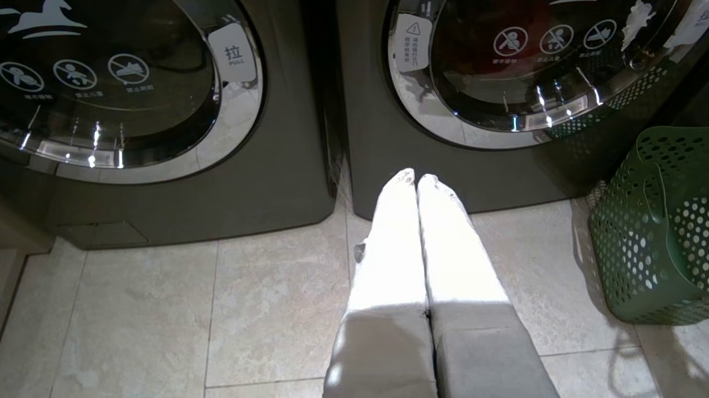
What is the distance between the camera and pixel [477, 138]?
85.3 cm
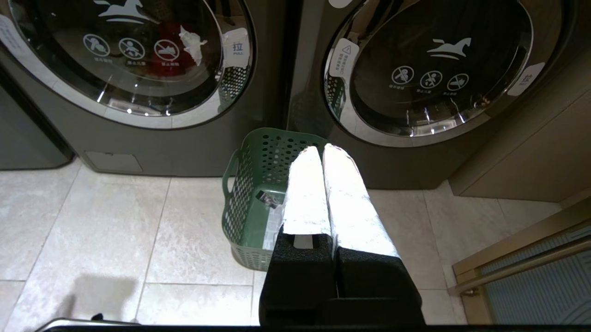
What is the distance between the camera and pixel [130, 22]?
60.9 cm
